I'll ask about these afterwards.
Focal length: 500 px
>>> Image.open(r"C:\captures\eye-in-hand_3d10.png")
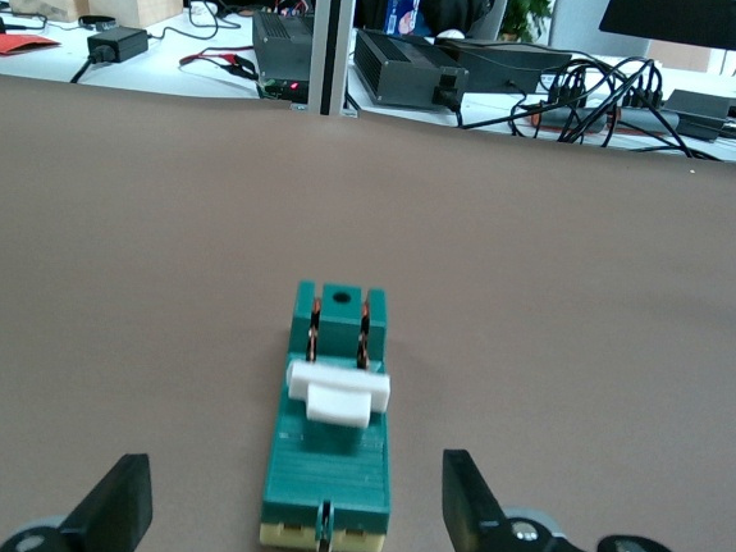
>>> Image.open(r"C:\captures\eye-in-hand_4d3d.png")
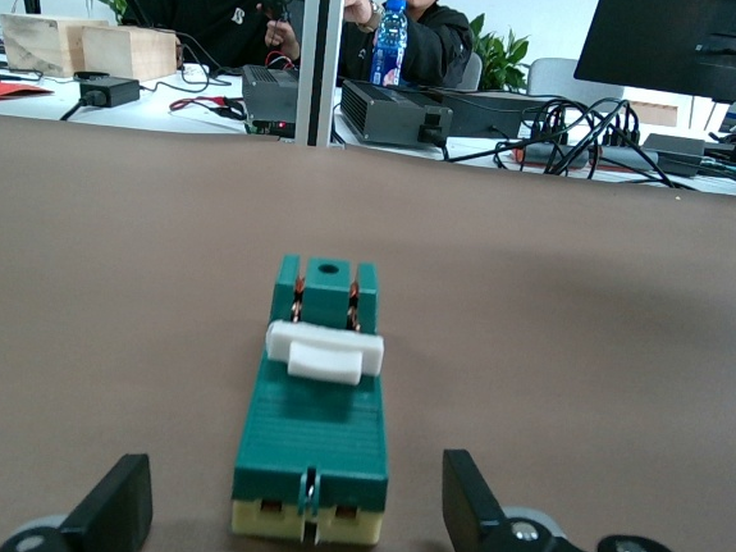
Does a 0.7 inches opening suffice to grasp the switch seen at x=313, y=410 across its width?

No.

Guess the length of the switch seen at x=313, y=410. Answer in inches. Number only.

4.1

